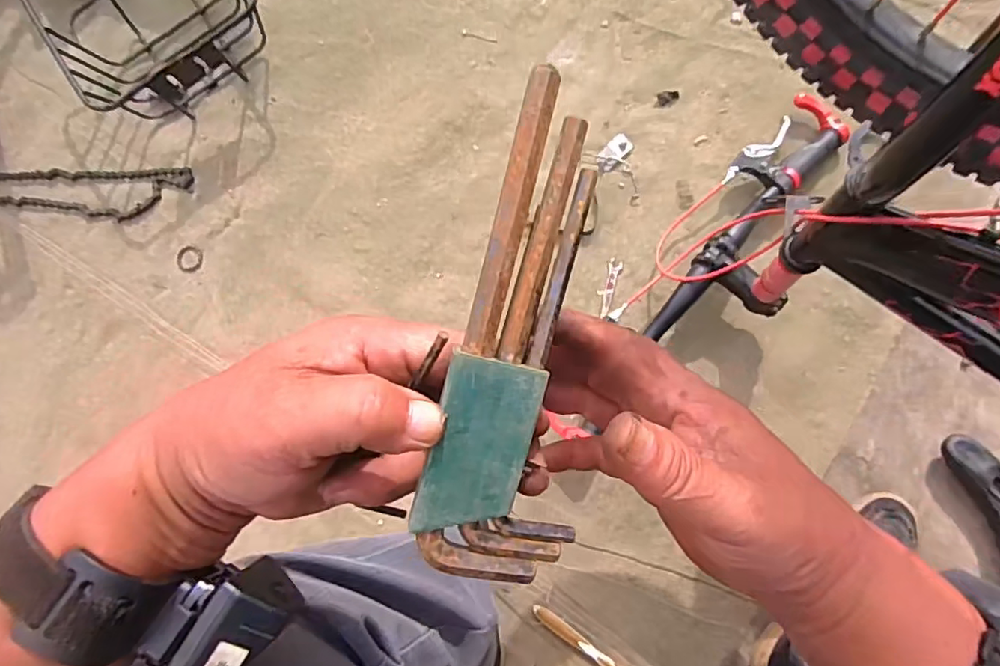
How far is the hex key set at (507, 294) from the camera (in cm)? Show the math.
Opposite edges: (558, 71), (429, 565)
Actual span ≈ 18.9 cm
Span in the image = sqrt((558 - 429)^2 + (565 - 71)^2) = 511 px
Focal length ≈ 580 px
Distance = focal length * actual span / span in the image = 580 * 18.9 / 511 = 21.5 cm
